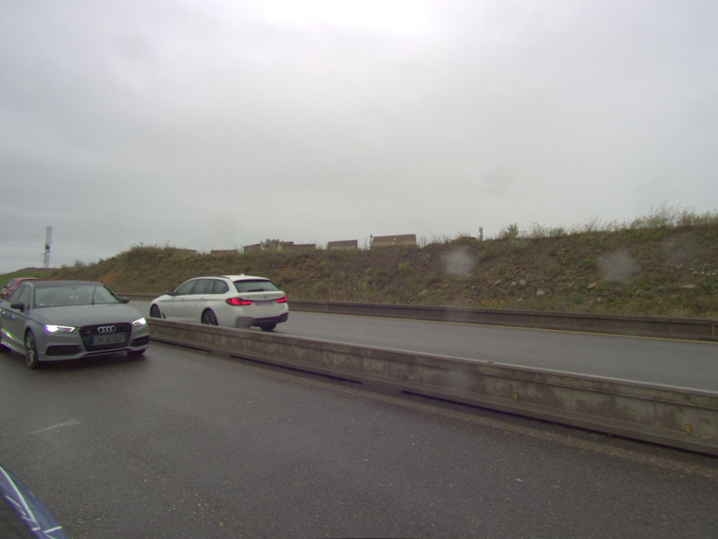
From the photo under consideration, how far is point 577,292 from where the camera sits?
1850 cm

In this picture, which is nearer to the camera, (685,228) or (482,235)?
(685,228)

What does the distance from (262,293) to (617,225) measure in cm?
1853

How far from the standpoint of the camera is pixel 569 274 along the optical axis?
19668 millimetres

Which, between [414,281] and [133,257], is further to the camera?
[133,257]

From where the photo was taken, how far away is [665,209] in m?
19.4

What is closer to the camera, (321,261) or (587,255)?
(587,255)

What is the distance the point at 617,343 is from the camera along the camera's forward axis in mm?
9351

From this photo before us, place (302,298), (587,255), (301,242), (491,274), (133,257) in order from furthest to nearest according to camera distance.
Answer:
(133,257) > (301,242) > (491,274) > (587,255) > (302,298)

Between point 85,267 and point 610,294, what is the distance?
68.2 meters

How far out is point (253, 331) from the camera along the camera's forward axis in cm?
957

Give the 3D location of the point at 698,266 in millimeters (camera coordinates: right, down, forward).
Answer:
(12912, -124, 16673)

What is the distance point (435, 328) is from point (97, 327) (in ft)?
26.5

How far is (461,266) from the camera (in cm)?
2420

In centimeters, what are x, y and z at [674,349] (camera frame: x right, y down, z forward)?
(691, 171, 962)

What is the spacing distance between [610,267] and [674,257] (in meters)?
2.29

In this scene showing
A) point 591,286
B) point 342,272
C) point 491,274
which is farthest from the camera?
point 342,272

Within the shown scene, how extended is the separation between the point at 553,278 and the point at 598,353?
12.4 meters

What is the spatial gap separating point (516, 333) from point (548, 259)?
11.5 m

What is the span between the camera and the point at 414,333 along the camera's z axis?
11.4 metres

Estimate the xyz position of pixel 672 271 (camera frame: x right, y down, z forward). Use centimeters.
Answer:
(1219, 7, 1704)

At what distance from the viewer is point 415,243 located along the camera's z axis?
98.9 ft

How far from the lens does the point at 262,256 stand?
34.6 m
